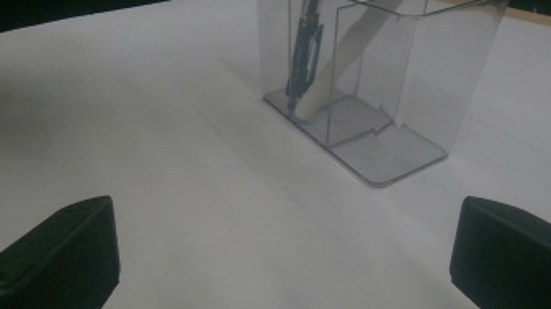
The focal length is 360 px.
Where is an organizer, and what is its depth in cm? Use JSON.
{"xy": [373, 54], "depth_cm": 15.2}
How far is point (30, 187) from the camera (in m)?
0.21
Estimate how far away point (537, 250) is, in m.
0.06
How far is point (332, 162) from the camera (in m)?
0.21
